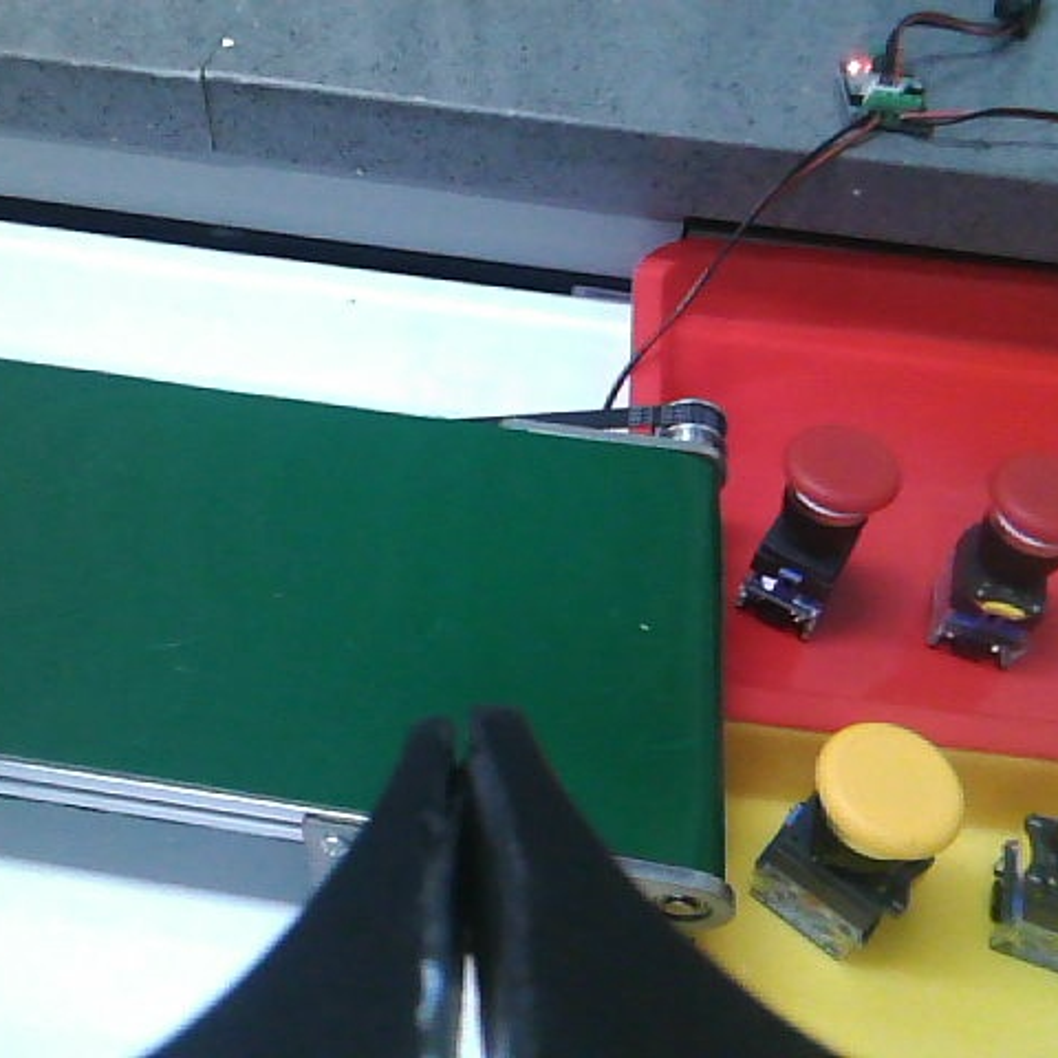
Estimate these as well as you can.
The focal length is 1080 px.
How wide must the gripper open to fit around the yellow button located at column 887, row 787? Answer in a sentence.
Edge to edge, the yellow button located at column 887, row 787 spans 3.7 centimeters.

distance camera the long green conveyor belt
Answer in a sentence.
The camera is separated from the long green conveyor belt by 33.3 centimeters.

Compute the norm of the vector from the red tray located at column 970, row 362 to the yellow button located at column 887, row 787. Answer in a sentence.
The distance from the red tray located at column 970, row 362 to the yellow button located at column 887, row 787 is 29.0 centimeters.

